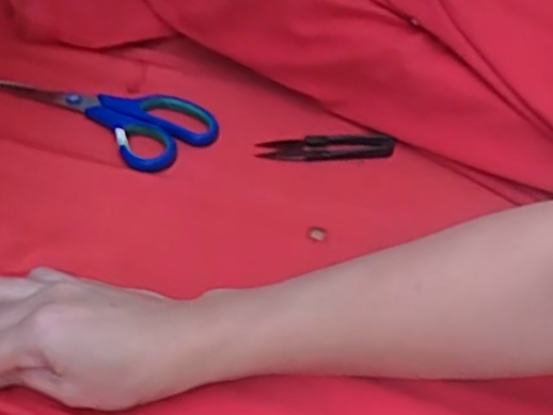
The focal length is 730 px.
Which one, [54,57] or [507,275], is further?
[54,57]

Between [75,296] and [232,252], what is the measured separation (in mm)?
123

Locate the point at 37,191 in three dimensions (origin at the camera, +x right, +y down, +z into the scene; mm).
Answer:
(-160, -11, 506)

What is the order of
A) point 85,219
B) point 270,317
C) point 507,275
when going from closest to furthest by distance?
point 507,275 < point 270,317 < point 85,219

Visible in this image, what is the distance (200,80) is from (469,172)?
22.7 cm

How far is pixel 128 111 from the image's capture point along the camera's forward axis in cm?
55.8

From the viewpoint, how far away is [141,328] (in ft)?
1.227

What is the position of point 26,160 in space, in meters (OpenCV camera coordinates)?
(-0.175, -0.033, 0.528)

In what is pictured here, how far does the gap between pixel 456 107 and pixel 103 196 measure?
0.255 m

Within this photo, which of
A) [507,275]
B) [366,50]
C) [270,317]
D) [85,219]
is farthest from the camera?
[366,50]

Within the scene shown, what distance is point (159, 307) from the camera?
393 mm

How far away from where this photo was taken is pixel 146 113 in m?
0.554

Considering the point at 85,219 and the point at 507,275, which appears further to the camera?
the point at 85,219

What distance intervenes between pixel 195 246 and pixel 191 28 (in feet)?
0.665

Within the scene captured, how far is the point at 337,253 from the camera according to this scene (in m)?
0.487

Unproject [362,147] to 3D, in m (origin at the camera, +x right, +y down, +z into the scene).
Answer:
(0.065, -0.045, 0.548)

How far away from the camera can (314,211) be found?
502mm

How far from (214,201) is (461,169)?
0.182 m

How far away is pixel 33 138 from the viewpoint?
0.542 m

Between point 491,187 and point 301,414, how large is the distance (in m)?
0.235

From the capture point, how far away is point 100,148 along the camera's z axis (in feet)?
1.755

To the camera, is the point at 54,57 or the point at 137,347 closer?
the point at 137,347

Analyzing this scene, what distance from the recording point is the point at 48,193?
50.4 cm
